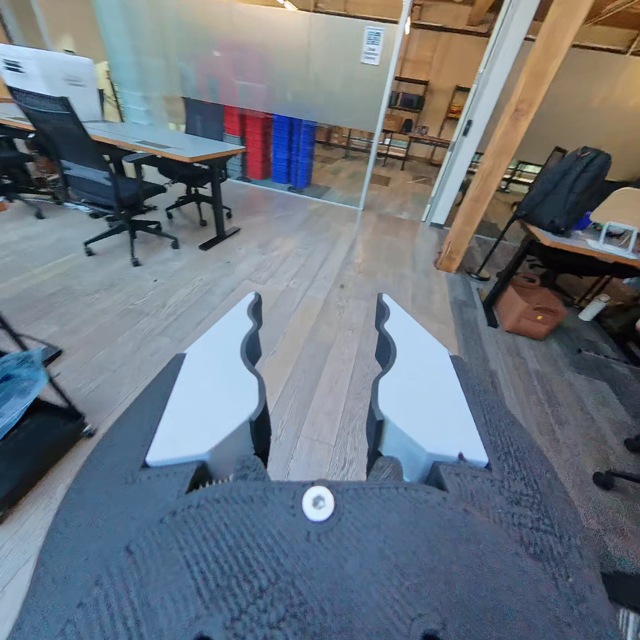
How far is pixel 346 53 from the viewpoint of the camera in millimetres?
2984

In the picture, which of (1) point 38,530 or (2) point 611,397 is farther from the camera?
(2) point 611,397

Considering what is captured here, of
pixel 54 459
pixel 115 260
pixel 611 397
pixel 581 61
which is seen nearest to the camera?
pixel 54 459

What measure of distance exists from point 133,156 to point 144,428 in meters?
2.426

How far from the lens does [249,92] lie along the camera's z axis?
3458mm

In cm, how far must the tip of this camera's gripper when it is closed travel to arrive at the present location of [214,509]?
11.6

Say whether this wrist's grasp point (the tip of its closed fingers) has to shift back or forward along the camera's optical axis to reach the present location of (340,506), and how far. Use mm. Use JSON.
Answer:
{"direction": "back", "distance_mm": 103}

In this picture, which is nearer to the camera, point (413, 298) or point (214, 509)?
point (214, 509)

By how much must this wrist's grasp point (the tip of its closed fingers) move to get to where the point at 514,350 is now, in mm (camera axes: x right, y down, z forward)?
(1402, 232, 1783)

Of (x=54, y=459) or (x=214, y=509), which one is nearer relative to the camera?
(x=214, y=509)

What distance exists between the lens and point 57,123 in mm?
1555

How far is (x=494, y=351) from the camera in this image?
1.895 metres

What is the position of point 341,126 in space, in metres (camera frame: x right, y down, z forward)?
(0.272, -2.444, 3.391)

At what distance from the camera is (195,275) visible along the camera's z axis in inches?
82.89

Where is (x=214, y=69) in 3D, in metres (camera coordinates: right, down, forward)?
(-1.339, -3.179, 3.407)

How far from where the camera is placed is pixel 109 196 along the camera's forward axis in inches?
72.20

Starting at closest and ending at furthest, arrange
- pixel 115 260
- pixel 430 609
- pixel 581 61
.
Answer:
pixel 430 609 < pixel 115 260 < pixel 581 61

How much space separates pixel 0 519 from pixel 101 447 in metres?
1.427

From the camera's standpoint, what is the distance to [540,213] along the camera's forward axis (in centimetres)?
172.9

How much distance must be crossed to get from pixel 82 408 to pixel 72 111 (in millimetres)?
1581

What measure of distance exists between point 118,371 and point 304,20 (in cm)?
393.9

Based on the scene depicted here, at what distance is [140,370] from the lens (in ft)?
4.594

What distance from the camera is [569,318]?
2384mm

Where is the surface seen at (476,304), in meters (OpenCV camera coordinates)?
(1.364, -0.138, 2.340)

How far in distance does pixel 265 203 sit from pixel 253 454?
13.017 feet

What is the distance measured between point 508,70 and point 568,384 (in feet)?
10.099

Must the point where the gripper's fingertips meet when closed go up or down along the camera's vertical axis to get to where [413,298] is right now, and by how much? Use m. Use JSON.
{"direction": "up", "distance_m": 0.171}
